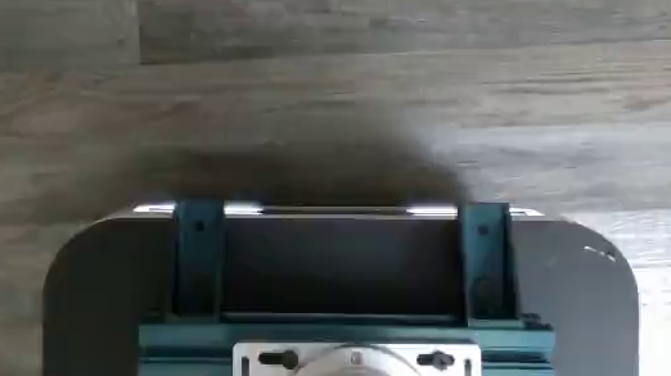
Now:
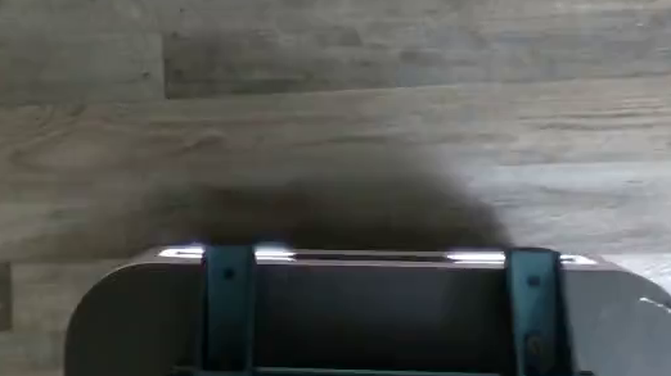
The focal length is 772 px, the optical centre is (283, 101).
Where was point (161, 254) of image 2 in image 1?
[135, 210]
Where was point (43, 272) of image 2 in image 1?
[23, 233]
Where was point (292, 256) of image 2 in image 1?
[261, 211]
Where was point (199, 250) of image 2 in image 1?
[172, 206]
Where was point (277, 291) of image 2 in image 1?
[245, 243]
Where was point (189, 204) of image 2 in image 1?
[165, 167]
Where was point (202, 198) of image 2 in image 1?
[177, 161]
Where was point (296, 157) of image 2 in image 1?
[268, 121]
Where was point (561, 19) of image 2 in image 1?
out of view
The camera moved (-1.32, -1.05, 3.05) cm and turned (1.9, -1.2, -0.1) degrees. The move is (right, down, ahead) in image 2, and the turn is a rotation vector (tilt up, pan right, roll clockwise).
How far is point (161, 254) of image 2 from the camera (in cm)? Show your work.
Match in image 1: (135, 210)
Lens distortion: small
Without the rotation = (135, 210) rotated by (-1.9, 1.2, 0.1) degrees = (151, 236)
Parallax in y = 236 - 254 = -18 px
Pixels from centre = 236 - 101 = 135 px
Depth = (focal length * move down - pixels from centre * move ahead) / parallax = (772 * (-1.05) - 135 * 3.05) / (-18) = (-810.6 - 411.75) / (-18) = -1222.35 / (-18) = 67.9 cm
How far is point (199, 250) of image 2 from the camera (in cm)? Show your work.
Match in image 1: (172, 206)
Lens distortion: small
Without the rotation = (172, 206) rotated by (-1.9, 1.2, 0.1) degrees = (188, 232)
Parallax in y = 232 - 250 = -18 px
Pixels from centre = 232 - 101 = 131 px
Depth = (focal length * move down - pixels from centre * move ahead) / parallax = (772 * (-1.05) - 131 * 3.05) / (-18) = (-810.6 - 399.55) / (-18) = -1210.15 / (-18) = 67.2 cm
